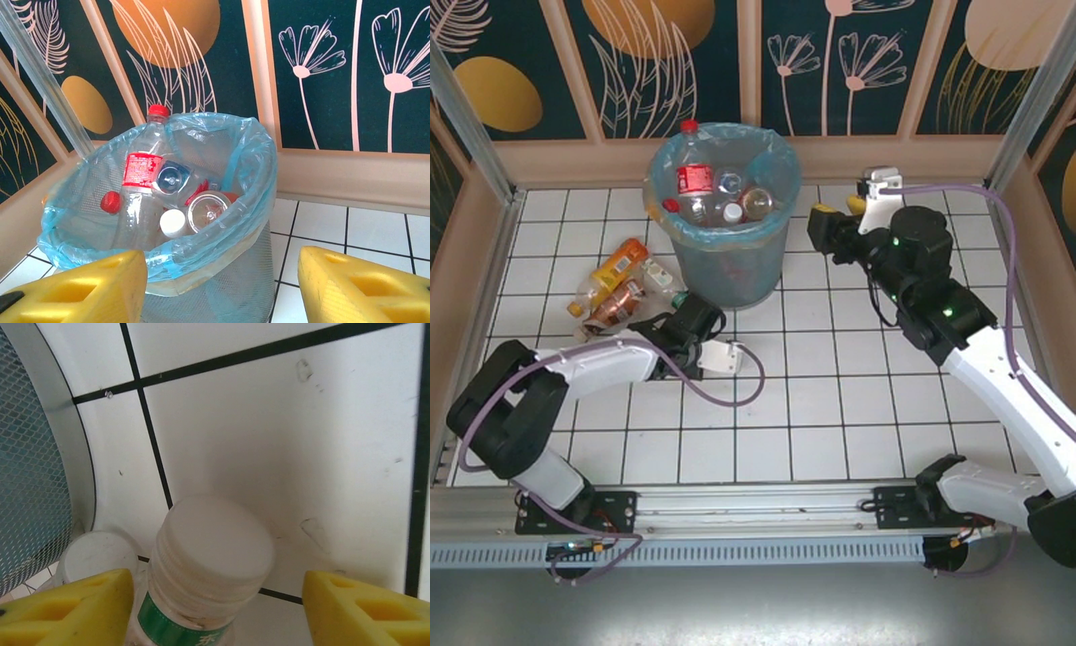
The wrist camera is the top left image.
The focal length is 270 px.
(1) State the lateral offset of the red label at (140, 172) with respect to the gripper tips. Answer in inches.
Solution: Left by 4.0 inches
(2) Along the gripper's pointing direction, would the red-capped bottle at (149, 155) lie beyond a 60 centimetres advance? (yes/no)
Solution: No
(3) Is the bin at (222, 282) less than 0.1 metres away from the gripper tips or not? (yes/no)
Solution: No
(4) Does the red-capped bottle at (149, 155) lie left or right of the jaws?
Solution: Left
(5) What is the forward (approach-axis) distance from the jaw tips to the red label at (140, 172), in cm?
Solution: 24.1 centimetres
